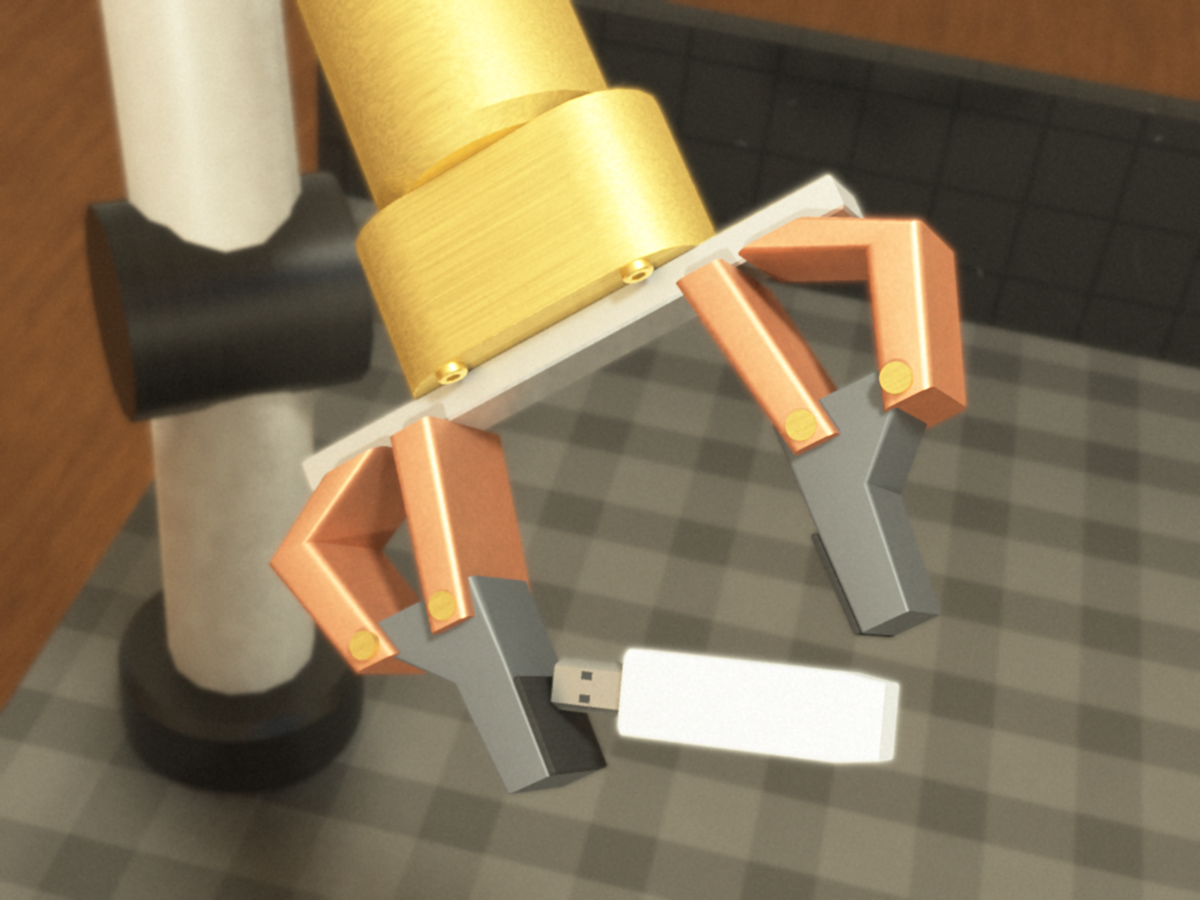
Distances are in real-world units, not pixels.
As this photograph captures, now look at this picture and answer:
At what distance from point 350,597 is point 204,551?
0.319m

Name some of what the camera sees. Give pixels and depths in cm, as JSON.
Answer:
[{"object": "plug", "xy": [736, 704], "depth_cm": 27.1}]

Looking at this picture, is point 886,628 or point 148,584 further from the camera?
point 148,584

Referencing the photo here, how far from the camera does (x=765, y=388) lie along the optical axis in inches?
10.48

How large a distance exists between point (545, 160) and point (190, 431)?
30.8cm

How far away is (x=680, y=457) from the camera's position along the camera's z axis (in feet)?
2.671

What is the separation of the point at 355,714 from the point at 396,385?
21.1 cm

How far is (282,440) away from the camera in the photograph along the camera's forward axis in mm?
576

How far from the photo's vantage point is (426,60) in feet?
0.936

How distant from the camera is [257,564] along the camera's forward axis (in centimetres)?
60.2

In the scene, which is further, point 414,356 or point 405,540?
point 405,540

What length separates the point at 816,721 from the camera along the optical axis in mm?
266

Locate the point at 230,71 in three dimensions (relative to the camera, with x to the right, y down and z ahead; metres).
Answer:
(-0.103, -0.105, 0.515)

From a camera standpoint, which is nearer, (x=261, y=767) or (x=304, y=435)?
(x=304, y=435)

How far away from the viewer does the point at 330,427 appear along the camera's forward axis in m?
0.808

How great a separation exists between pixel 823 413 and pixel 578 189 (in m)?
0.052

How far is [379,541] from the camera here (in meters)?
0.313

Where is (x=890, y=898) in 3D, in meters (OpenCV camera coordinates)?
(0.100, 0.155, 0.640)
